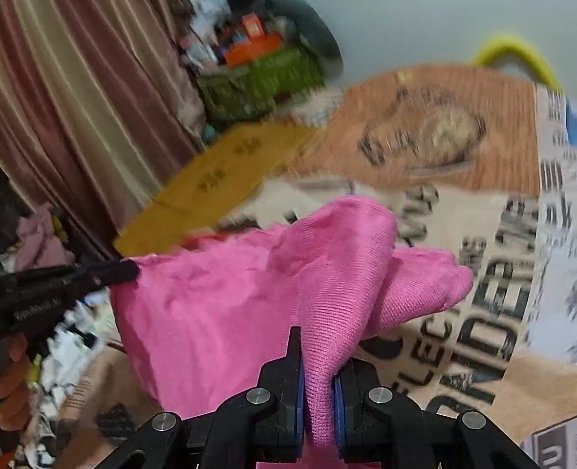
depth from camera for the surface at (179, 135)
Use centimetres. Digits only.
156.1
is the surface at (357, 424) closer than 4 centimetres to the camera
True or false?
false
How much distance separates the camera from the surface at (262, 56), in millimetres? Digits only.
1242
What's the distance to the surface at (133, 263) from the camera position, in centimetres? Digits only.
22.1
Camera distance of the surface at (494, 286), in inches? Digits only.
7.2
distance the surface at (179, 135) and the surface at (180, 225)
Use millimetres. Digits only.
1171
